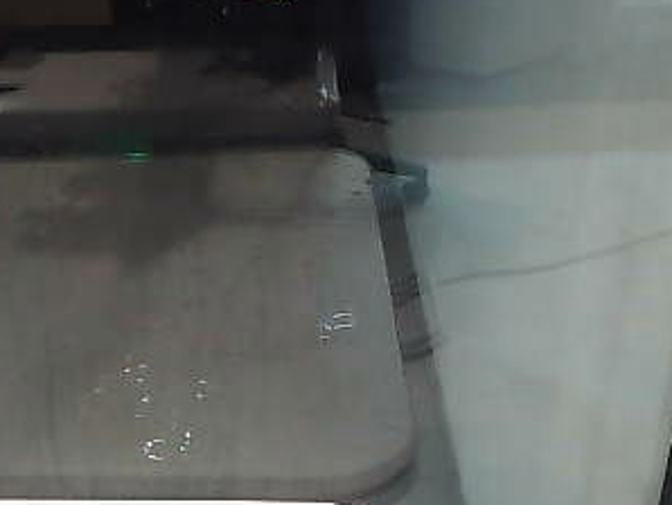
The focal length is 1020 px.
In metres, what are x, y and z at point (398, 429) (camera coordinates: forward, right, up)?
(0.480, 0.029, -0.083)

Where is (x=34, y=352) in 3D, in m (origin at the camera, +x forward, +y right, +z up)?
(0.541, -0.163, -0.054)

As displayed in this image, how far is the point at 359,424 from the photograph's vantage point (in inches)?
18.92

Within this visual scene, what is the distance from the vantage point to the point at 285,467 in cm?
44.9

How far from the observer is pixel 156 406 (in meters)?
0.493

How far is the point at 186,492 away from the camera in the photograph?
0.431 m

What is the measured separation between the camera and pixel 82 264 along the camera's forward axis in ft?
2.123

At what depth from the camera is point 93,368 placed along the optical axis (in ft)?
1.728

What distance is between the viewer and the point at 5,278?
24.74 inches

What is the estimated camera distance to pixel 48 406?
1.611 ft

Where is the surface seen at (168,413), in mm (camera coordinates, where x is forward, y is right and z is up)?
(488, -81, -78)

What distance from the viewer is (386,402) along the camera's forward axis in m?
0.500

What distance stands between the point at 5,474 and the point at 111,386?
0.084 m
